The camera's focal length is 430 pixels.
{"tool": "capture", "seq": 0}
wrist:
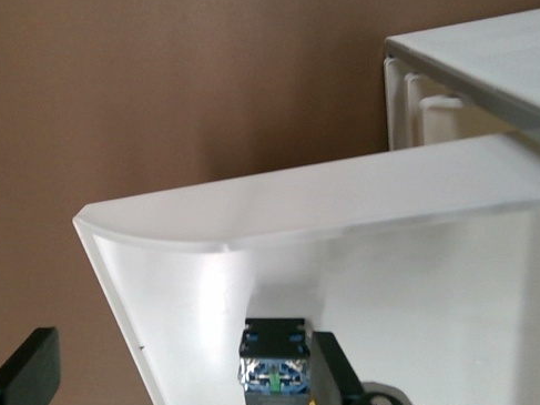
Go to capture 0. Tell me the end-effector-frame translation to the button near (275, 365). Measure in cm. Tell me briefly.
4.0 centimeters to the right, 3.6 centimeters down and 4.5 centimeters forward in the hand's frame.
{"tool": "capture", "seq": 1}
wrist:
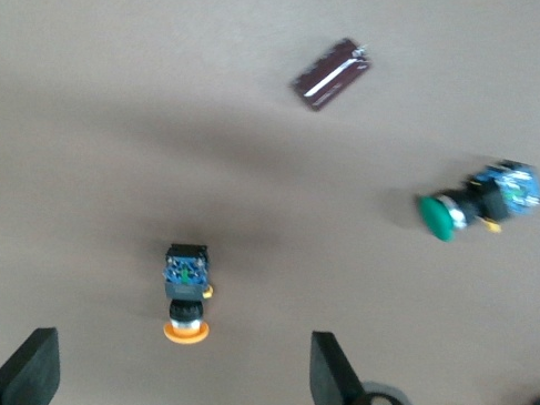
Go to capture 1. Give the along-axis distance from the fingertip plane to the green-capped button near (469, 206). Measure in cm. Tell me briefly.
Around 16.1 centimeters to go.
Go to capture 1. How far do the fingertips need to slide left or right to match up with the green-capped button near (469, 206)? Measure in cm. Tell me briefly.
About 20.4 centimeters to the right.
